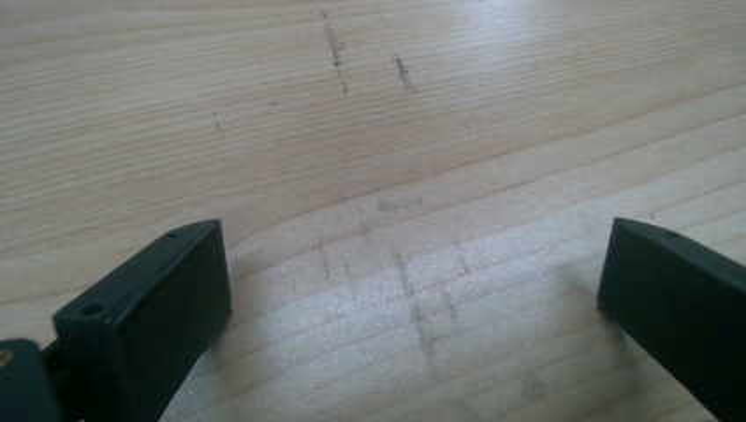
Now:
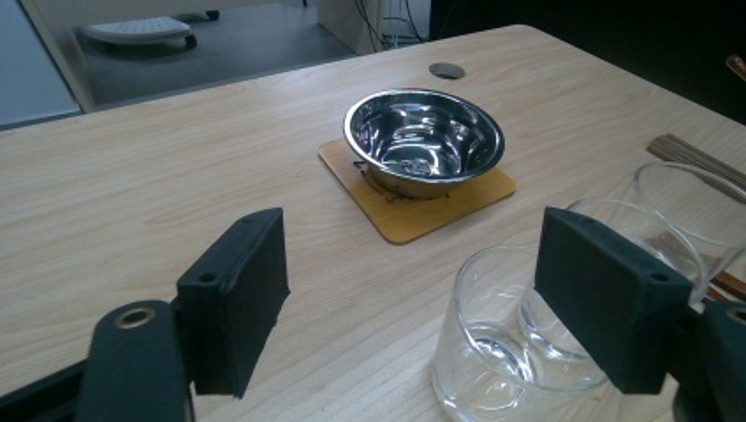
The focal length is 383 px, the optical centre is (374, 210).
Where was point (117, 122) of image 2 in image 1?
out of view
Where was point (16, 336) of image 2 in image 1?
[134, 18]
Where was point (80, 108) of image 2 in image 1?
out of view
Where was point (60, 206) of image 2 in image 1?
out of view
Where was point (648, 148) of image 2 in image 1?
out of view
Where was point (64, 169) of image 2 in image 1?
out of view
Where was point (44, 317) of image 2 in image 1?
[170, 0]
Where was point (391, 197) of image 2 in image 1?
out of view
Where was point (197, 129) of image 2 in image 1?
out of view
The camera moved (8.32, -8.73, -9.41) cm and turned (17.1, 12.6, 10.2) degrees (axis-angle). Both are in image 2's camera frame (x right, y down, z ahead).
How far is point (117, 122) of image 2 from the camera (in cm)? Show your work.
Match in image 1: out of view, so can't triangulate
Depth ~ 38.0 cm
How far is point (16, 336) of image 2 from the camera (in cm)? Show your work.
Match in image 1: (134, 18)
Lens distortion: small
Corrected for the turn = (134, 18) rotated by (-17.1, -12.6, -10.2) degrees = (2, 179)
Parallax in y = 179 - 336 = -157 px
Pixels from centre = 179 - 210 = -31 px
Depth = (focal length * move down - pixels from centre * move ahead) / parallax = (383 * (-8.73) - (-31) * (-9.41)) / (-157) = (-3343.59 - 291.71) / (-157) = -3635.3 / (-157) = 23.2 cm
